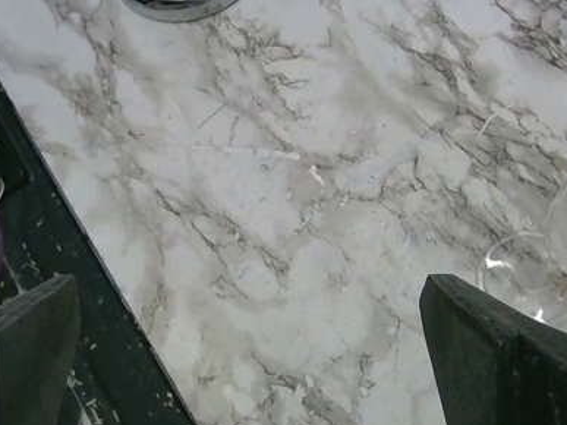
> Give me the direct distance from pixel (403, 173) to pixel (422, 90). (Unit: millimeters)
Approx. 70 millimeters.
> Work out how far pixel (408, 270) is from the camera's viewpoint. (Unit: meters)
Approx. 0.413 meters.
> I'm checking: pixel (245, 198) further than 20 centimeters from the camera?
Yep.
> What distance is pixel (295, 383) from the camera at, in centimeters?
Approx. 40.4 centimeters.
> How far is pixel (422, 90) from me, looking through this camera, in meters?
Approx. 0.448 meters.
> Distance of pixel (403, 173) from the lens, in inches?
Approx. 17.0 inches.
